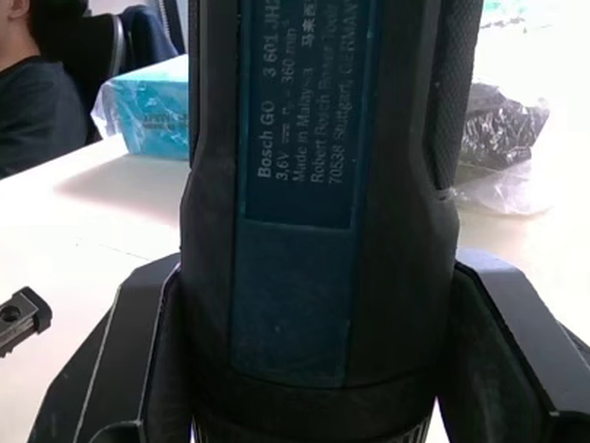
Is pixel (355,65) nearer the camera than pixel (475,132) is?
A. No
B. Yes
B. Yes
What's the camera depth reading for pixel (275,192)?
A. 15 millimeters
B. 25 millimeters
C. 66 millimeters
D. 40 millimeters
C. 66 millimeters
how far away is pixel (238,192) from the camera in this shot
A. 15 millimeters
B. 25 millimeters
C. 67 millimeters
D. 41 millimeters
C. 67 millimeters
